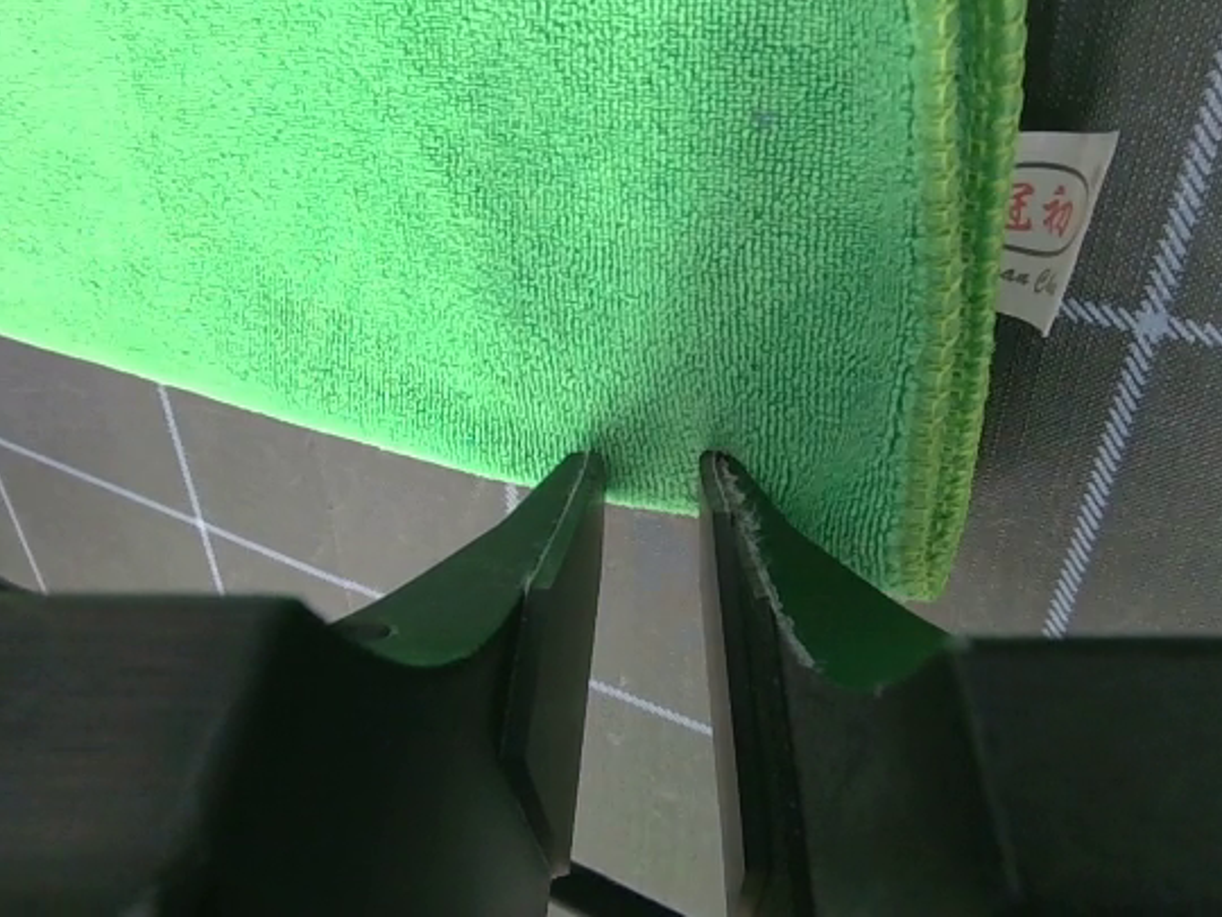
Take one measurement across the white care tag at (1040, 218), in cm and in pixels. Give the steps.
Physical size ≈ 2.5 cm
Endpoints: (1007, 314), (1070, 134)
Size in the image = sqrt((1070 - 1007)^2 + (314 - 134)^2) = 191 px
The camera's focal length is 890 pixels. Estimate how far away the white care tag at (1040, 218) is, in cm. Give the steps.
Depth = focal length * physical size / size in the image = 890 * 2.5 / 191 = 11.6 cm
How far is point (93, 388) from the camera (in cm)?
24.2
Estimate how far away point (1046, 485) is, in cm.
13.1
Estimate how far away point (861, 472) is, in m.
0.124
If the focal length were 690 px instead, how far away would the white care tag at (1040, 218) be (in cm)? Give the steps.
Depth = focal length * physical size / size in the image = 690 * 2.5 / 191 = 9.0 cm
